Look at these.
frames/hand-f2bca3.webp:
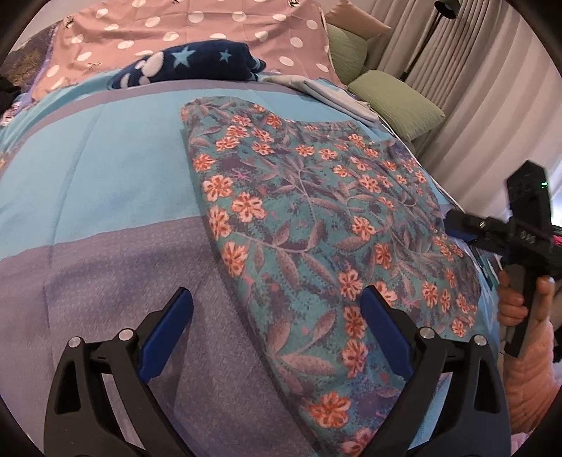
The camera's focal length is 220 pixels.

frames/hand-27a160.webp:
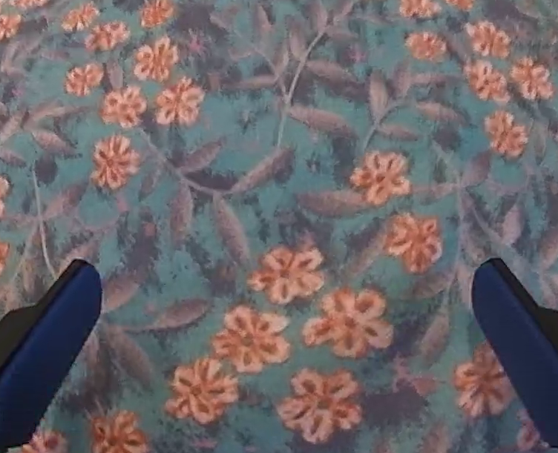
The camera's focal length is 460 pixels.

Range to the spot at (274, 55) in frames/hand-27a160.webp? 164 millimetres.
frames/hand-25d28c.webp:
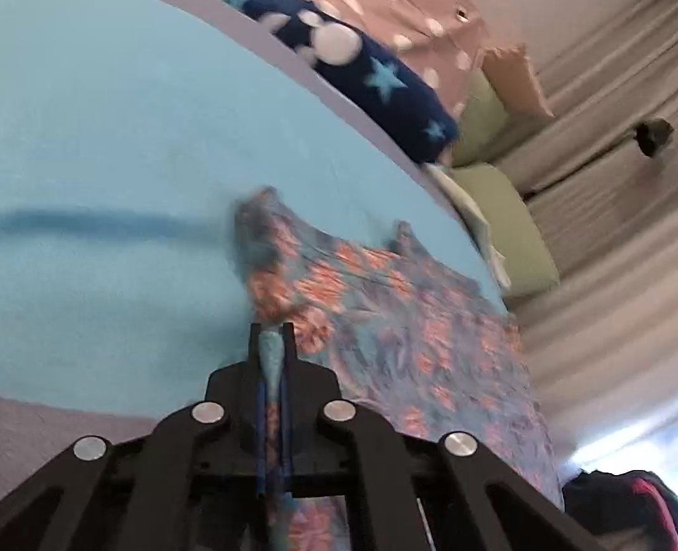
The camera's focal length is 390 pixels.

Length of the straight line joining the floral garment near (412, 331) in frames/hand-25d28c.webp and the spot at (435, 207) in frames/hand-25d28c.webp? 275 millimetres.
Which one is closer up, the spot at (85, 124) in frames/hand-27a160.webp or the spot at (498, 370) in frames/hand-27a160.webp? The spot at (498, 370) in frames/hand-27a160.webp.
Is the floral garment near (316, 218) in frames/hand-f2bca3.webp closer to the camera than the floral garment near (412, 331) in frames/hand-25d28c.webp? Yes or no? Yes.
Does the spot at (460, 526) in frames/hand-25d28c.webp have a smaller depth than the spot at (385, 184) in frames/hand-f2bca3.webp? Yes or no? Yes.
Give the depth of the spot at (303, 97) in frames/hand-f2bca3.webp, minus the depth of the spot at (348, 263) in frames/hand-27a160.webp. 221 millimetres.
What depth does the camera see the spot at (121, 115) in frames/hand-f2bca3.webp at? 192 millimetres.
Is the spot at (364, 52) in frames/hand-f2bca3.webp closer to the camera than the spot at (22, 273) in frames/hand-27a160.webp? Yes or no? No.
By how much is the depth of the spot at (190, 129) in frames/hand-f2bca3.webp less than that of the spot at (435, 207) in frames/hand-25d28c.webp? 290 millimetres.
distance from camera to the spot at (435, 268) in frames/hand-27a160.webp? 131 millimetres.
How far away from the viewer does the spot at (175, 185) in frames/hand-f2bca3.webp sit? 148 millimetres.
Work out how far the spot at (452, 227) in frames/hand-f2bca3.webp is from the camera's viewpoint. 151 millimetres.
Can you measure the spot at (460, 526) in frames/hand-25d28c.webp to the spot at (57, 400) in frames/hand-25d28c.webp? 90 millimetres.
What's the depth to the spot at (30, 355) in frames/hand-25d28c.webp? 71 millimetres.
